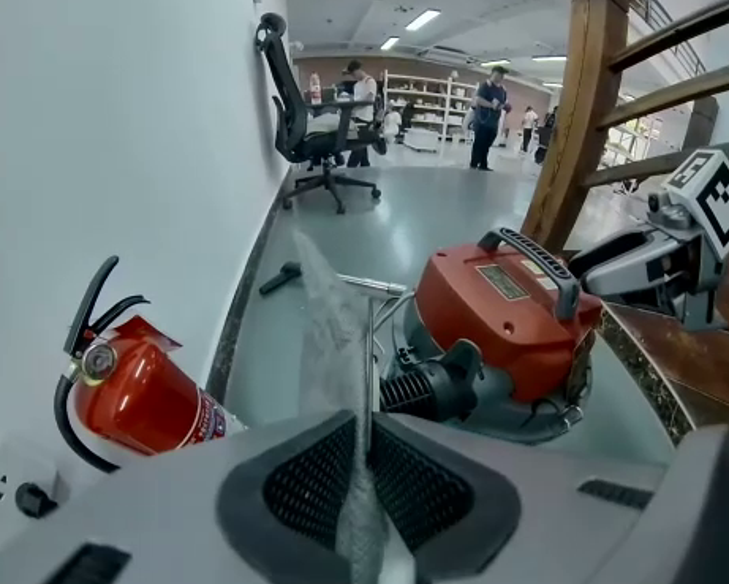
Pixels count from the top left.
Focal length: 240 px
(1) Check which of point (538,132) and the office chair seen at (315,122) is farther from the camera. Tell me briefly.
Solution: point (538,132)
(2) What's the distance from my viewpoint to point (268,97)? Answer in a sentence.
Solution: The camera is 1215 mm from point (268,97).
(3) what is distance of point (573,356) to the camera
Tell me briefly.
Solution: Maybe 194 mm.
